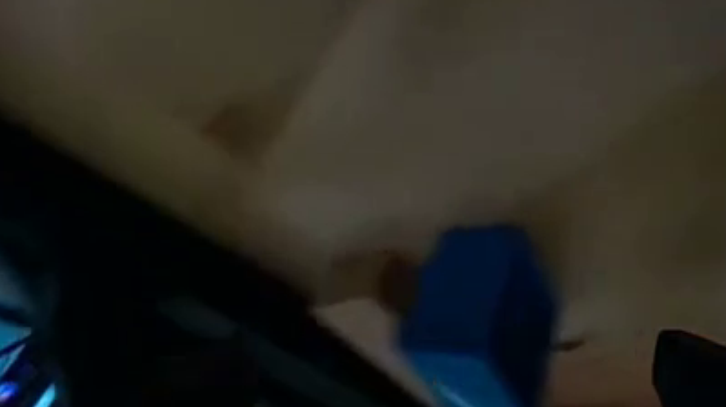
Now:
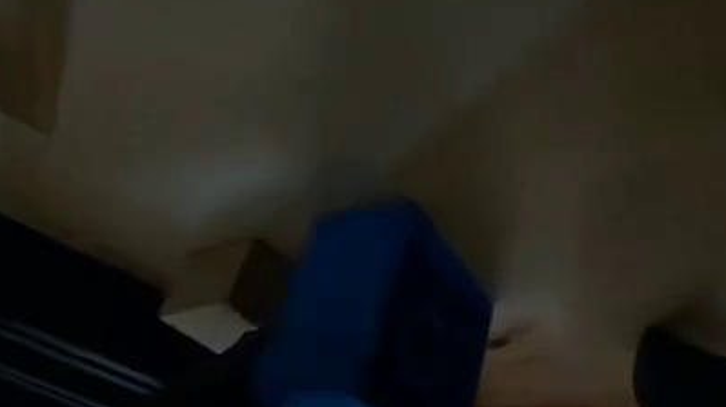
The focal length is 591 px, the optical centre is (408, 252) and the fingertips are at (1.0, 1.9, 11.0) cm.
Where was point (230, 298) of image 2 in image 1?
[376, 295]
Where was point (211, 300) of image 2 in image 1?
[361, 296]
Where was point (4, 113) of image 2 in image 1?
[230, 153]
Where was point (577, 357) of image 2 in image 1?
[634, 361]
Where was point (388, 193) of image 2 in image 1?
[502, 225]
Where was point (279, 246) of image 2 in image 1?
[408, 259]
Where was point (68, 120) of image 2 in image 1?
[276, 164]
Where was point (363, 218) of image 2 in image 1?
[482, 242]
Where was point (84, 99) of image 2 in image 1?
[296, 149]
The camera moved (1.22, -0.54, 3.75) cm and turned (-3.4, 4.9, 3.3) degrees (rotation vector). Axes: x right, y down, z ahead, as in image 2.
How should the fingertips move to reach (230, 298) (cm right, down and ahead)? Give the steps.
Match in image 1: (376, 295)
Lens distortion: small
Without the rotation = (376, 295) rotated by (3.4, -4.9, -3.3) degrees = (327, 263)
Shift in x = 327 - 230 = 97 px
Pixels from centre = 327 - 408 = -81 px
Depth = (focal length * move right - pixels from centre * move ahead) / shift = (591 * 1.22 - (-81) * 3.75) / 97 = (721.02 - (-303.75)) / 97 = 1024.77 / 97 = 10.6 cm
Right of the camera = (x - centre x) * depth / focal length = (230 - 408) * 10.6 / 591 = -3.2 cm
Down from the camera = (y - centre y) * depth / focal length = (298 - 252) * 10.6 / 591 = 0.8 cm
Offset = (right, down, depth) - fingertips = (-3.2, 0.8, 10.6) - (1.0, 1.9, 11.0) = (-4.2, -1.1, -0.4) cm
Is that point where the fingertips would close? maybe
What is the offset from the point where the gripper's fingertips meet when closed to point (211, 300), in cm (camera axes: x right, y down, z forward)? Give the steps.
Match in image 1: (361, 296)
Lens distortion: small
Without the rotation = (361, 296) rotated by (3.4, -4.9, -3.3) degrees = (312, 265)
Shift in x = 312 - 211 = 101 px
Pixels from centre = 312 - 408 = -96 px
Depth = (focal length * move right - pixels from centre * move ahead) / shift = (591 * 1.22 - (-96) * 3.75) / 101 = (721.02 - (-360)) / 101 = 1081.02 / 101 = 10.7 cm
Right of the camera = (x - centre x) * depth / focal length = (211 - 408) * 10.7 / 591 = -3.6 cm
Down from the camera = (y - centre y) * depth / focal length = (300 - 252) * 10.7 / 591 = 0.9 cm
Offset = (right, down, depth) - fingertips = (-3.6, 0.9, 10.7) - (1.0, 1.9, 11.0) = (-4.6, -1.0, -0.3) cm
Is that point where the fingertips would close? maybe
